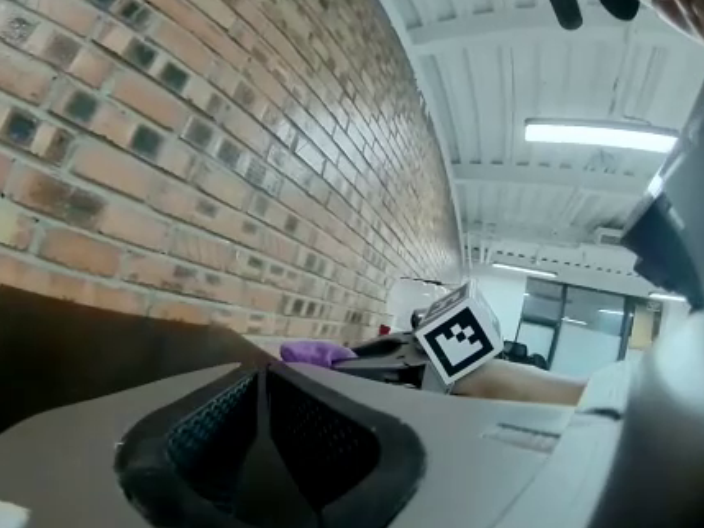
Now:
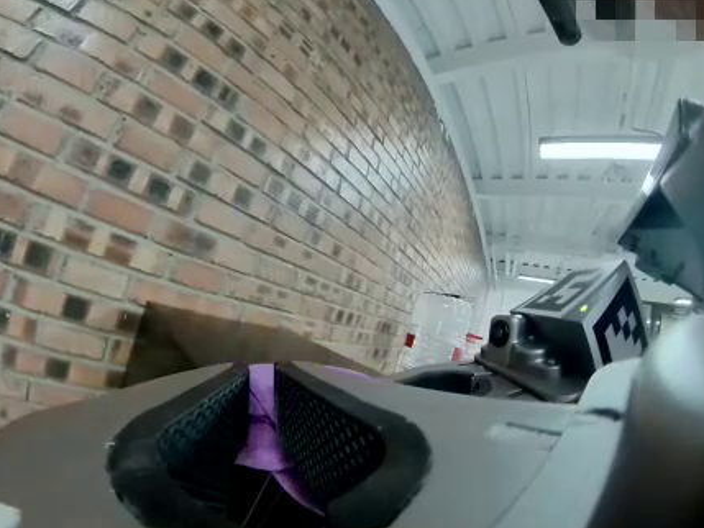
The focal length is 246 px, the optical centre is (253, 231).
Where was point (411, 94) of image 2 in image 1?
[387, 56]
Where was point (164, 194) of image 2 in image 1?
[28, 134]
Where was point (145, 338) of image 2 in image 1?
out of view
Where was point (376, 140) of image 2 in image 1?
[345, 96]
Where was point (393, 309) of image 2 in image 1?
[364, 296]
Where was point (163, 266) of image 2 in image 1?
[27, 236]
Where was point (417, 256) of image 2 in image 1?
[393, 238]
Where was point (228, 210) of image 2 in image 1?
[126, 160]
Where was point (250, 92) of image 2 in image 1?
[167, 10]
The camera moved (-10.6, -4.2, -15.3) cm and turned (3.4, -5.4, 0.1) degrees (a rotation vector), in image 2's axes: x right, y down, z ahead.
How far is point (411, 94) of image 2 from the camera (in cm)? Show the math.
In image 1: (387, 56)
Lens distortion: too large to triangulate
Depth by eye ≈ 101.5 cm
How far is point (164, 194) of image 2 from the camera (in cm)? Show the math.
In image 1: (28, 134)
Lens distortion: too large to triangulate
Depth by eye ≈ 43.2 cm
